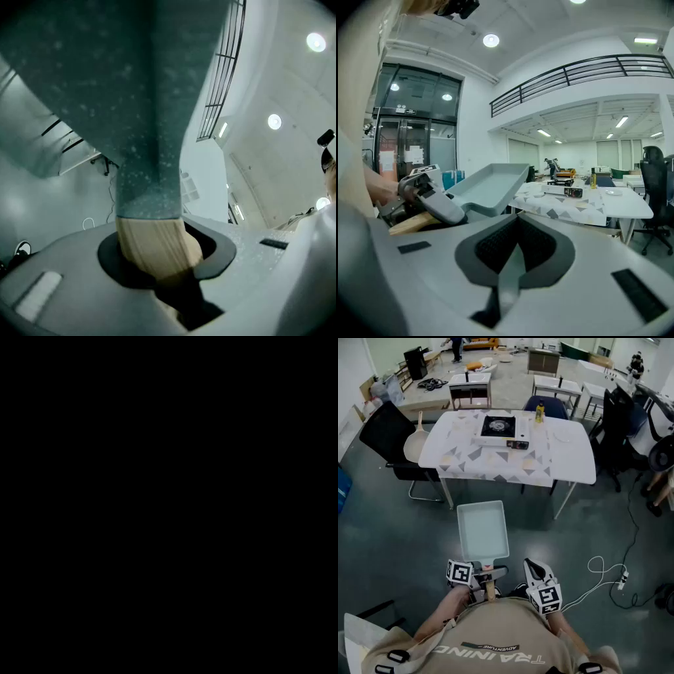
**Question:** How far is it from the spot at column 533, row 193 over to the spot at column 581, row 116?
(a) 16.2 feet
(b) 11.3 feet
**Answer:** (b) 11.3 feet

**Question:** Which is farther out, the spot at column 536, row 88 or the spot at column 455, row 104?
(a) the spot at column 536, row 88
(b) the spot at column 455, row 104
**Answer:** (b) the spot at column 455, row 104

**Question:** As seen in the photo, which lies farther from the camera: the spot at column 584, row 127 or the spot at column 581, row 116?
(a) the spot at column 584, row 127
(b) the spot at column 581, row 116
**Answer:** (a) the spot at column 584, row 127

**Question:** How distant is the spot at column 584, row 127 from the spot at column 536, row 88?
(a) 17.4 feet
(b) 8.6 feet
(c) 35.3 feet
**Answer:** (b) 8.6 feet

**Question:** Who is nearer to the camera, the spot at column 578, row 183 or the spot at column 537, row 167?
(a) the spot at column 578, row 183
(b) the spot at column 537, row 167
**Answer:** (a) the spot at column 578, row 183

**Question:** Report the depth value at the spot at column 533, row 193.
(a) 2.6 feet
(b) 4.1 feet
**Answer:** (a) 2.6 feet

